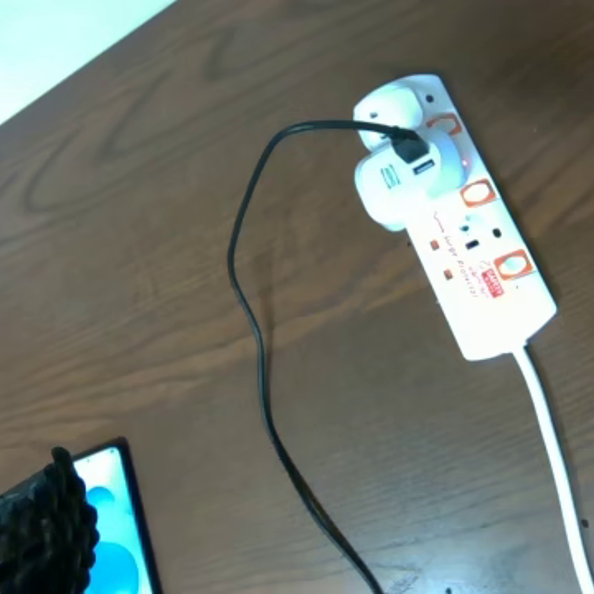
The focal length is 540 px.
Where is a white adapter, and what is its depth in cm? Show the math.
Location: (429, 195)
Endpoints: (463, 353), (555, 304)
Size in the image = √((555 - 463)² + (353 - 304)²) = 104 px
Physical size ≈ 6.4 cm
Depth = focal length × physical size / size in the image = 540 × 6.4 / 104 = 33.2 cm
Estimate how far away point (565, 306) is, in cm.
34.8
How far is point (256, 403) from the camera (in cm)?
42.1
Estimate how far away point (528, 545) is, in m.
0.338
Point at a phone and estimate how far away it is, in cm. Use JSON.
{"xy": [126, 568], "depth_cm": 43.7}
